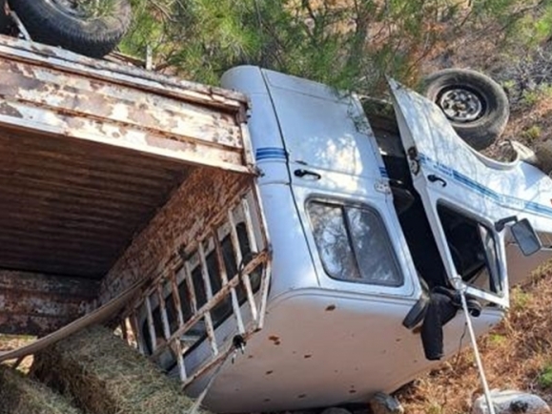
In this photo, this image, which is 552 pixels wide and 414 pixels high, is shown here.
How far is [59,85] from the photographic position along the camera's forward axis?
540cm

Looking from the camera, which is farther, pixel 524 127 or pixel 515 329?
pixel 524 127

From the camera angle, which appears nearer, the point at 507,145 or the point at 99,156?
the point at 99,156

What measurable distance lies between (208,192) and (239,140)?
28.6 inches

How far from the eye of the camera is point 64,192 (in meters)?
6.77

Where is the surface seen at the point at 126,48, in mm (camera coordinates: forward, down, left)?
(7495, -1444, 1361)

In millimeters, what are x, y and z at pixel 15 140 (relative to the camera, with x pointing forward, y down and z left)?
(5909, -478, 1876)

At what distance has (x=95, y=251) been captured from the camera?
26.3 feet

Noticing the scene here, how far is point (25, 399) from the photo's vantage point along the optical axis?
20.8 feet

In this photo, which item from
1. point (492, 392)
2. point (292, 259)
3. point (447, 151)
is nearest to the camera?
point (292, 259)

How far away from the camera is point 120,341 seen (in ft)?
23.3

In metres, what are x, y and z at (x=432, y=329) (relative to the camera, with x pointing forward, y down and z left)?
(6.39, 0.94, -1.19)

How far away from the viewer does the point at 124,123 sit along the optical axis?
221 inches

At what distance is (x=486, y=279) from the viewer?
745cm

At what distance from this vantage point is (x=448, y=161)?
721cm

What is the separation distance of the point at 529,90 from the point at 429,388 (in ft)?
23.7

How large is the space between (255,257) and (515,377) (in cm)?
456

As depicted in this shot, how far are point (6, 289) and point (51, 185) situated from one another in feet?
6.39

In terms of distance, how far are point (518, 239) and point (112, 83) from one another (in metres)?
3.60

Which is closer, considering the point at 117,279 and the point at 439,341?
the point at 439,341

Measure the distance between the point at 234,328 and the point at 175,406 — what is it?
0.73 m

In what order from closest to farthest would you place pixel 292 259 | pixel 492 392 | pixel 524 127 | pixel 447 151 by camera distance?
pixel 292 259
pixel 447 151
pixel 492 392
pixel 524 127

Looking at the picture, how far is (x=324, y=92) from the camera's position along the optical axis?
7.22 metres
